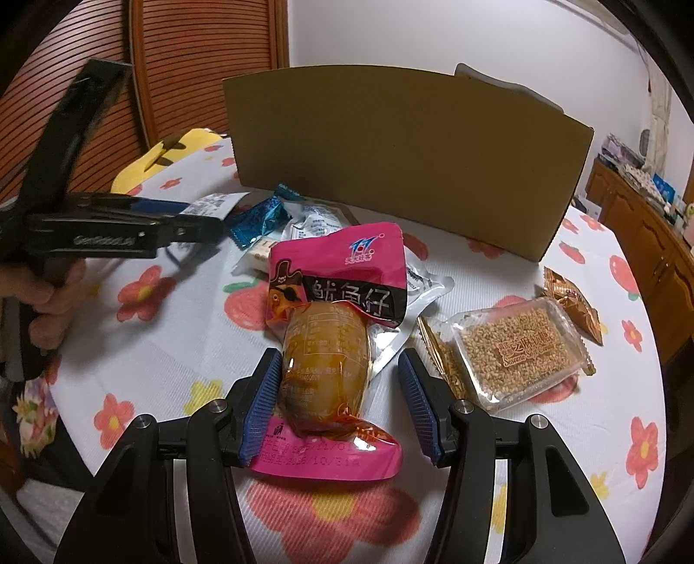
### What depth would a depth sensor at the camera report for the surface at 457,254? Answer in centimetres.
18.5 cm

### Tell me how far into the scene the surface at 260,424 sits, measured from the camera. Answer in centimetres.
8.0 cm

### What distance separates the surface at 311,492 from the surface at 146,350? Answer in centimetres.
12.0 cm

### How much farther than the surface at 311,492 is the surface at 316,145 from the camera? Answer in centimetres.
11.2 cm

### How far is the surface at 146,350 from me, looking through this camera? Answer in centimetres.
12.5 cm

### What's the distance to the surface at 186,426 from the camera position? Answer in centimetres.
6.7 cm

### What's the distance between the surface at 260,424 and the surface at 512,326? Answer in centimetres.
12.5 cm

